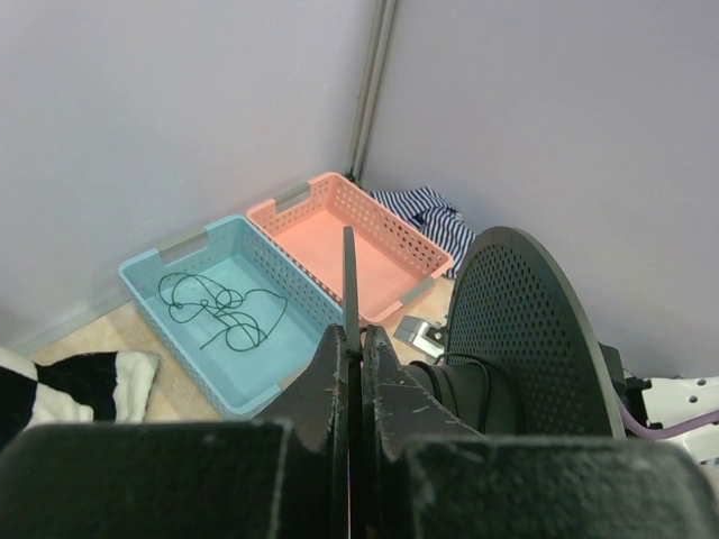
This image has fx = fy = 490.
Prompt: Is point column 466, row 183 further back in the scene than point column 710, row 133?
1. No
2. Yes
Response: 2

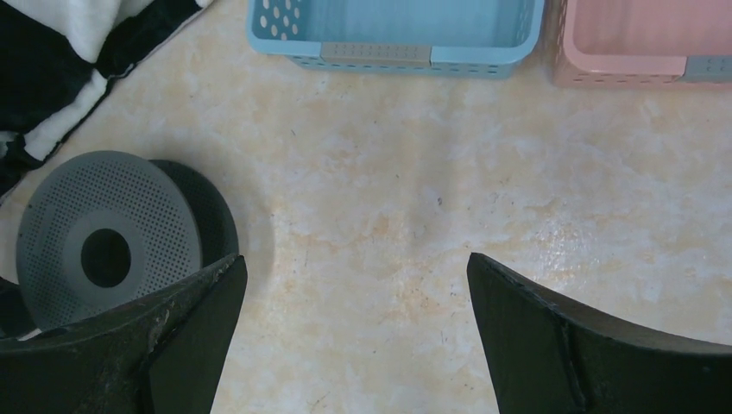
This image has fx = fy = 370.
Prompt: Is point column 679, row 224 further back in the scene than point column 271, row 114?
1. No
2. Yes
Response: 1

